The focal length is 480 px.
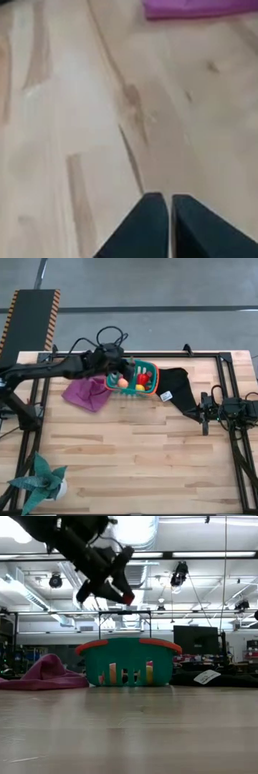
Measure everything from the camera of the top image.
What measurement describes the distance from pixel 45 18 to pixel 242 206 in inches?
16.26

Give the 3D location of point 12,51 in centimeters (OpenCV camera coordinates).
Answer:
(-13.0, -8.7, 54.6)

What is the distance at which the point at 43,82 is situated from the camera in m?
0.459

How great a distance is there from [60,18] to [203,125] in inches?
12.28

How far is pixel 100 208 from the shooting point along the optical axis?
0.974ft

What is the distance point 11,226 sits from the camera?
31.1cm

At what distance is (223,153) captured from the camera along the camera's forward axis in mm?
302

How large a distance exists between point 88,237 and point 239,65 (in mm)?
183

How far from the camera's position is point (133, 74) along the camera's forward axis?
414mm

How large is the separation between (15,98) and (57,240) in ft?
0.656

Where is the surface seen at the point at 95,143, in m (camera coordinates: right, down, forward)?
(-0.024, 0.010, 0.354)

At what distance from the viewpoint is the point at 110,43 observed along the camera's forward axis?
0.479 meters

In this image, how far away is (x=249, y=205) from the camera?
26.2 centimetres

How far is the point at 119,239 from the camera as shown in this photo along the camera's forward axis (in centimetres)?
8.1

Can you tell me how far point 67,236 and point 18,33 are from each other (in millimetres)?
359

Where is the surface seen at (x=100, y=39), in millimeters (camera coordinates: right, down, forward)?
(-29, -91, 496)

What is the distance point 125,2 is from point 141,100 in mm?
213

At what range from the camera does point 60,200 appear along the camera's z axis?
1.030 ft
